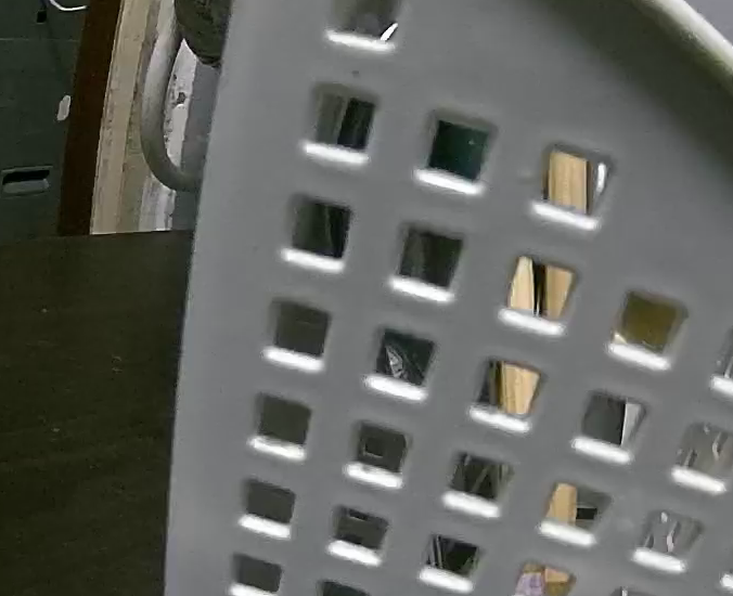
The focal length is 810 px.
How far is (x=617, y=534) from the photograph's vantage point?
72 millimetres

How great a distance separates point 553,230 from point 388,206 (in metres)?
0.014

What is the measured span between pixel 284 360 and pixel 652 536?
39 mm

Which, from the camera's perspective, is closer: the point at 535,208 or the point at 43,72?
the point at 535,208

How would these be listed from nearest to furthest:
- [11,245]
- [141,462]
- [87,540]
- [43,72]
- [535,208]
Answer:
[535,208], [87,540], [141,462], [11,245], [43,72]

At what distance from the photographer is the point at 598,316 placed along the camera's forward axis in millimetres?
66

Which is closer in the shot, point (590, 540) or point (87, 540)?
point (590, 540)

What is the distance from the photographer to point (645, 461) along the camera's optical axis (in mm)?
70

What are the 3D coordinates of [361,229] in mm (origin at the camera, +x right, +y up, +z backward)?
(0, 6, -69)

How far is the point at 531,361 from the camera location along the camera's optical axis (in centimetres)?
6.9

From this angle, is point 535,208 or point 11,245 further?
point 11,245

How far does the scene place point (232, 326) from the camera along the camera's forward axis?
0.241 ft

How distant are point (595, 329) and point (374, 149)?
0.078 feet

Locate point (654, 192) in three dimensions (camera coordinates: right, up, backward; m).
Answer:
(0.023, 0.009, -0.062)

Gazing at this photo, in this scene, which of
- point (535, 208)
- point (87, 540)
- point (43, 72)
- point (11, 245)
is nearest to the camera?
point (535, 208)

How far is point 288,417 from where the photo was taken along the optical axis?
0.078 metres

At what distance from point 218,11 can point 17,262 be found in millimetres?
185

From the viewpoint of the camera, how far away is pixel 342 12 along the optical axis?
0.209ft

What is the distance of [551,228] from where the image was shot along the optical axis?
6.5cm

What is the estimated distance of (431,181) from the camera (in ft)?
0.219

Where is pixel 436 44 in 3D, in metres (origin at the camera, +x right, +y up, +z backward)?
(0.005, 0.020, -0.062)

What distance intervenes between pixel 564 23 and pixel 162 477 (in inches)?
8.90

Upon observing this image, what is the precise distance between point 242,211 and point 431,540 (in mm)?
37
